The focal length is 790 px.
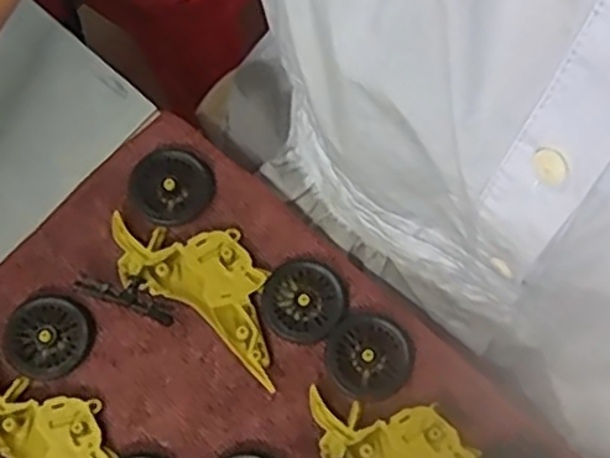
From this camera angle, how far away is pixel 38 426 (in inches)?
13.91

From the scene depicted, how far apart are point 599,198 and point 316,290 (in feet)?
0.541

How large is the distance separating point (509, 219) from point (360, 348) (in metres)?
0.126

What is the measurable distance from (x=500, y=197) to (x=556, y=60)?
4.8cm

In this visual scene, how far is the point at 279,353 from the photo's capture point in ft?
1.164

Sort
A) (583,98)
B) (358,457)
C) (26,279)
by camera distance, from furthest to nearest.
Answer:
(26,279) > (358,457) > (583,98)

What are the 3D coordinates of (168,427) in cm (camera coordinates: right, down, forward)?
(-6.1, 8.9, 35.7)

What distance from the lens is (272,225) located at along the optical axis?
37.5 centimetres

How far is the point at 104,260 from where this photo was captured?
376mm

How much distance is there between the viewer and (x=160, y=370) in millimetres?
365

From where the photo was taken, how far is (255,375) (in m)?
0.354

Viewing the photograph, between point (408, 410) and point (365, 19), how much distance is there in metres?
0.179

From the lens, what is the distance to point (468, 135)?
0.787 feet

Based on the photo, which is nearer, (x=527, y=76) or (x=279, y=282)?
(x=527, y=76)

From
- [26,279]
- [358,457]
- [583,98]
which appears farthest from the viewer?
[26,279]

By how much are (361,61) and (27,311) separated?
8.11 inches

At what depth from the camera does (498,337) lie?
1.324 ft

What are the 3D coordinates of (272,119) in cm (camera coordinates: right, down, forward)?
(-2.1, -7.2, 52.4)

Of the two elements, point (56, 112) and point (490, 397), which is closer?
point (490, 397)

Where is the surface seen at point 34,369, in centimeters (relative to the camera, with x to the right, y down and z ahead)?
(-12.2, 6.3, 36.2)

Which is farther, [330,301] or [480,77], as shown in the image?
[330,301]

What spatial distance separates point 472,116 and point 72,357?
0.718ft

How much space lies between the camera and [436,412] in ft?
1.132
